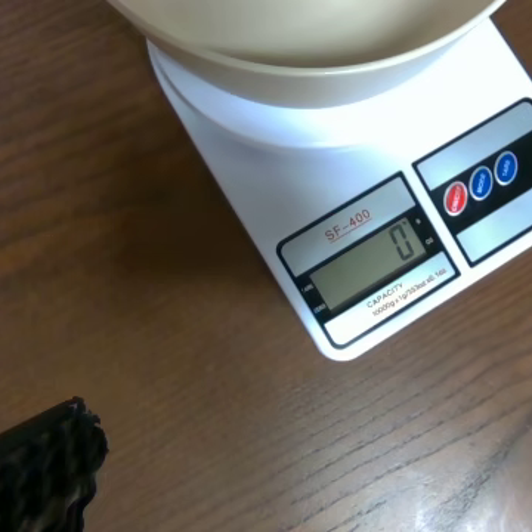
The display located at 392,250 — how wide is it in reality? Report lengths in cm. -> 1.9 cm
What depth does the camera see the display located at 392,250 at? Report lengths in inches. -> 8.5 in
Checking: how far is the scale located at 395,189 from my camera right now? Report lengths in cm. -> 21.7 cm
